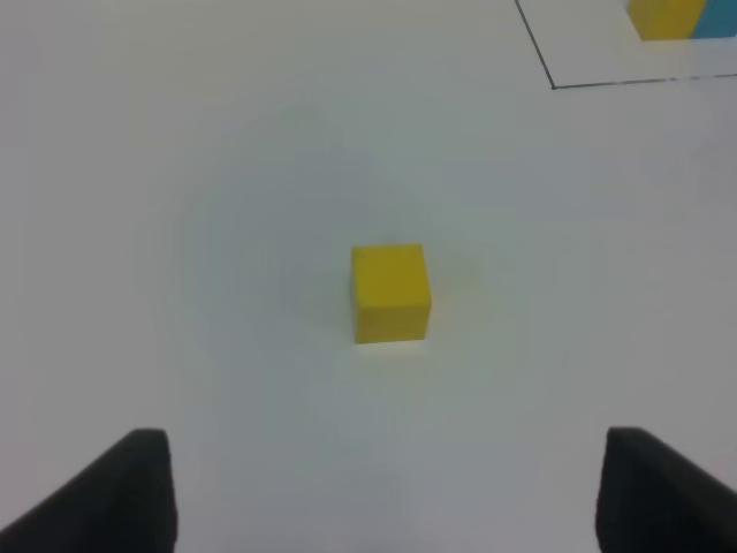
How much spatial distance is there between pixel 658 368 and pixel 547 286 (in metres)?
0.075

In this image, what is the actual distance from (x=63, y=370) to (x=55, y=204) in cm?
11.6

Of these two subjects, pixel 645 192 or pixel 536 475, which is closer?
pixel 536 475

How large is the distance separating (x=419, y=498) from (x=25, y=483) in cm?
18.3

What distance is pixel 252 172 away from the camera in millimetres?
452

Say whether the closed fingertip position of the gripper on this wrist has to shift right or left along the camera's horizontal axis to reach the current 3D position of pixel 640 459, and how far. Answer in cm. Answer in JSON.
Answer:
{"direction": "right", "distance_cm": 3.8}

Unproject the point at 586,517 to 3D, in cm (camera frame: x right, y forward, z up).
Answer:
(10.0, 33.4, -11.2)

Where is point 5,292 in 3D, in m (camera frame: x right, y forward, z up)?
(-0.202, 0.386, -0.006)

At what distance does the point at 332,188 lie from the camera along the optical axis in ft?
1.471

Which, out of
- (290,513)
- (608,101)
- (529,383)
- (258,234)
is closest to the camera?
(290,513)

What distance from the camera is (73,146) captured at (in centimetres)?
45.3

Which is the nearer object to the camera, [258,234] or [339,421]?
[339,421]

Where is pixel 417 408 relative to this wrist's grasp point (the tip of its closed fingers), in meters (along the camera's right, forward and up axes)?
(0.019, 0.238, -0.036)

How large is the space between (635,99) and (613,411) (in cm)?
26.0

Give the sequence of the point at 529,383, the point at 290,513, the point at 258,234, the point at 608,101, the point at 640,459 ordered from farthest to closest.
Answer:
1. the point at 608,101
2. the point at 258,234
3. the point at 529,383
4. the point at 290,513
5. the point at 640,459

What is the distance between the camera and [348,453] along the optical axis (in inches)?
13.61

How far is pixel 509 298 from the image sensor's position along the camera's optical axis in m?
0.407

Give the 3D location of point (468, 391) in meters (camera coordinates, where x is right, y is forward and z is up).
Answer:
(0.049, 0.370, -0.058)

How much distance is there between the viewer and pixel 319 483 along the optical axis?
1.101 ft

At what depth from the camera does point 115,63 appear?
1.647ft

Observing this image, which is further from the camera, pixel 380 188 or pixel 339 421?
pixel 380 188

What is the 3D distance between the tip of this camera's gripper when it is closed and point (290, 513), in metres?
0.221

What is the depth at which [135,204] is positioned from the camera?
0.429 m

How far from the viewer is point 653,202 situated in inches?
18.08

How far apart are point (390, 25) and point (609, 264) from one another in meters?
0.261

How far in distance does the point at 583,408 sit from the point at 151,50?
0.387 m

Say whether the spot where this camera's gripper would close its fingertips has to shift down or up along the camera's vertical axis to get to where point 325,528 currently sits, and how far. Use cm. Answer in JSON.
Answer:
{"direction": "down", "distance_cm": 8.4}
